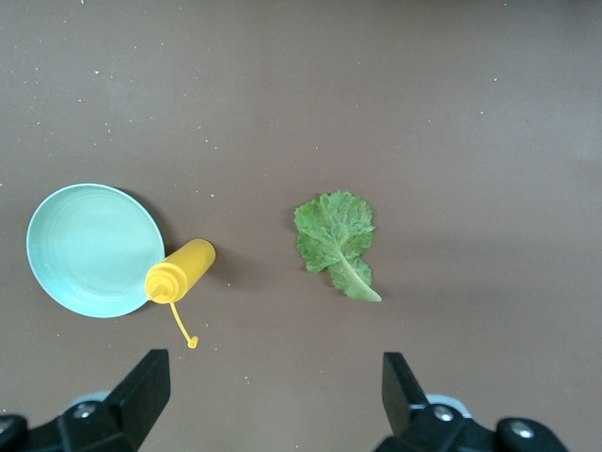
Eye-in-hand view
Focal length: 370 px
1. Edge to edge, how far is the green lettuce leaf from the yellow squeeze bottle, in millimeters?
roughly 117 millimeters
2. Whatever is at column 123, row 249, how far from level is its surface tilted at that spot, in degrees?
roughly 2 degrees
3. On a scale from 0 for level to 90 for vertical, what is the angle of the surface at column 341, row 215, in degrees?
roughly 12 degrees
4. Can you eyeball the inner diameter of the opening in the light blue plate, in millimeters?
roughly 182 millimeters
